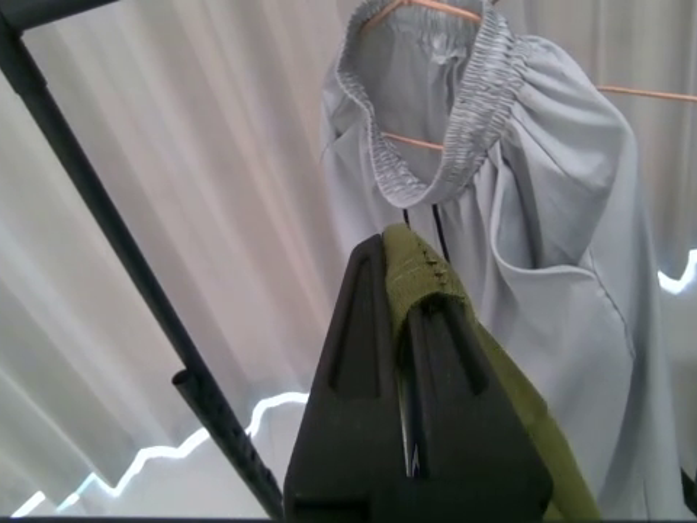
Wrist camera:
closest to cam between the point at (183,95) and the point at (664,231)?
the point at (183,95)
Guess how far the point at (652,140) is from the lens.
124 cm
Check whether the distance from the camera to the point at (272,416) exceeds 90 cm.
yes
